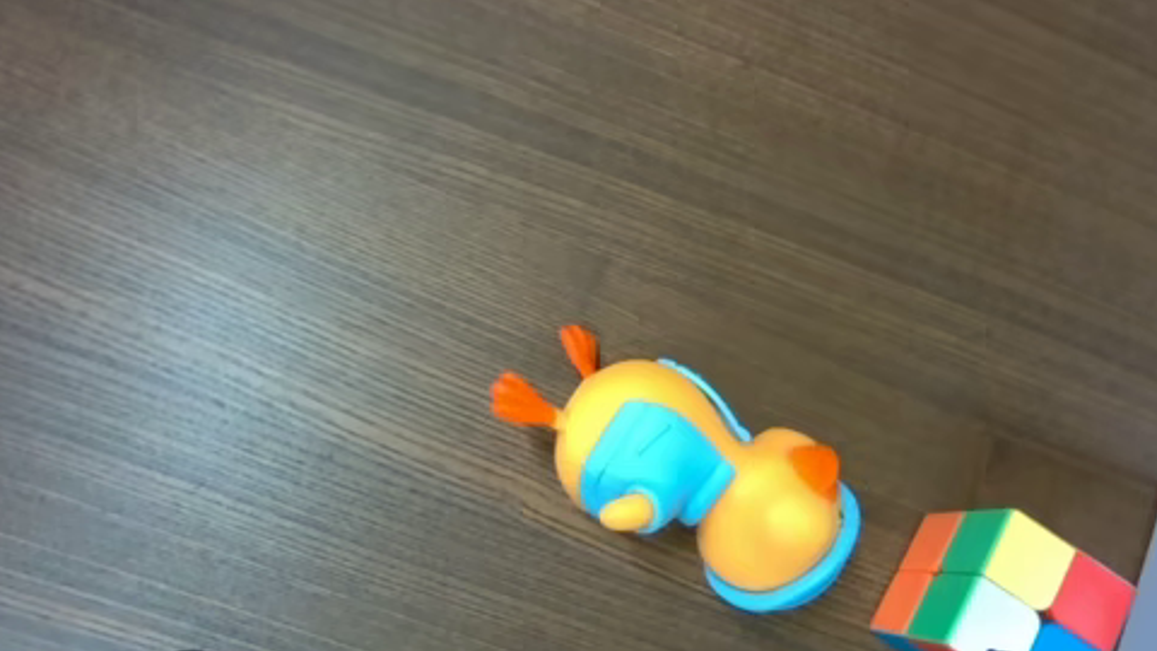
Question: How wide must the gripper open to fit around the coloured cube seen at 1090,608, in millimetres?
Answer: I'd say 23 mm.

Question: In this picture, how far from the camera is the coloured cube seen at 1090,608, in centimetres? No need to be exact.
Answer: The camera is 24 cm from the coloured cube seen at 1090,608.

